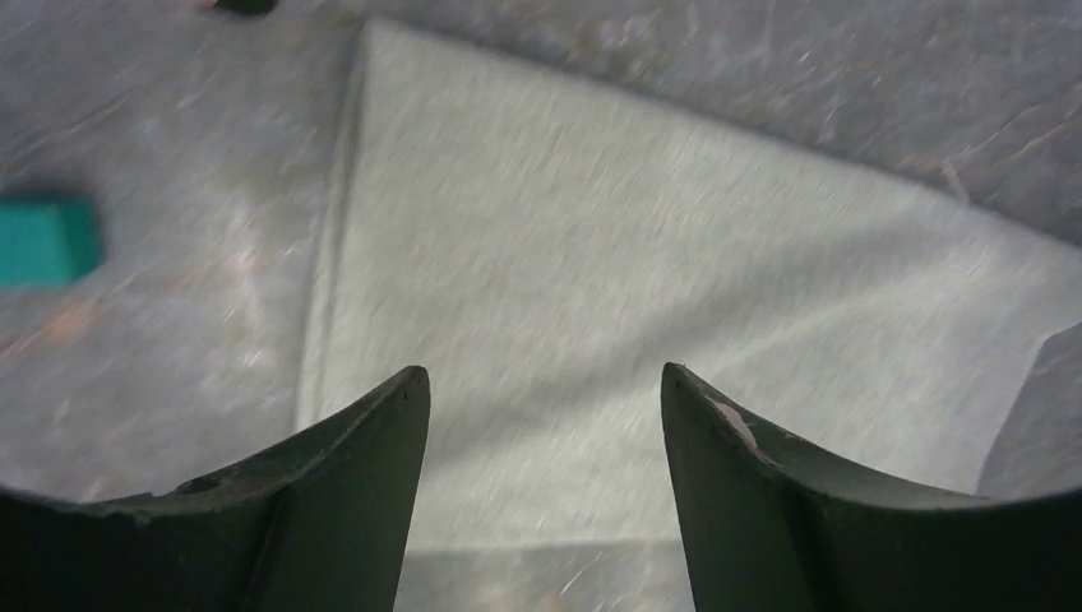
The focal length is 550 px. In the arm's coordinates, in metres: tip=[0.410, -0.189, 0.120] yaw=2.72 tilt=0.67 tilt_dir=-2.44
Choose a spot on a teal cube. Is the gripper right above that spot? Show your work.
Teal cube: at (50, 245)
Spot straight below the gripper: (464, 284)
Gap right in the image: about -0.137 m
Gap up in the image: about 0.030 m
Image right, in the arm's axes = (cos(yaw), sin(yaw)) = (cos(2.72), sin(2.72)) = (-0.912, 0.409)
Image up, in the arm's axes = (-sin(yaw), cos(yaw)) = (-0.409, -0.912)
Move = gap right * image right + gap up * image up = -0.137 * (-0.912, 0.409) + 0.030 * (-0.409, -0.912) = (0.113, -0.083) m
Goal = tip + move = (0.410, -0.189) + (0.113, -0.083) = (0.523, -0.272) m
Length of the move = sqrt(0.113^2 + (-0.083)^2) = 0.140 m
Lined up (within 0.02 m)? 0.140 >= 0.02, so no
